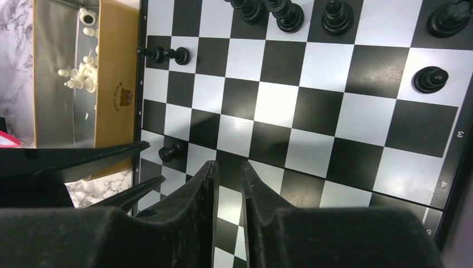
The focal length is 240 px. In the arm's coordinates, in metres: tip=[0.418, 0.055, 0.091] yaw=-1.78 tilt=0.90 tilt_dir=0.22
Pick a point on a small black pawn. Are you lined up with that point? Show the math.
Small black pawn: at (430, 77)
Where the gripper would land, going straight down: (263, 153)
Offset right in the picture ~ 0.105 m
Offset up in the picture ~ 0.051 m
Picture right, in the arm's axes = (cos(yaw), sin(yaw)) = (cos(-1.78), sin(-1.78)) = (-0.208, -0.978)
Picture up, in the arm's axes = (-sin(yaw), cos(yaw)) = (0.978, -0.208)
Move = offset right * picture right + offset up * picture up = 0.105 * (-0.208, -0.978) + 0.051 * (0.978, -0.208) = (0.028, -0.113) m
New position = tip + move = (0.418, 0.055) + (0.028, -0.113) = (0.446, -0.058) m
Distance to move = sqrt(0.028**2 + (-0.113)**2) = 0.116 m
Lined up (within 0.02 m)? 0.116 >= 0.02, so no
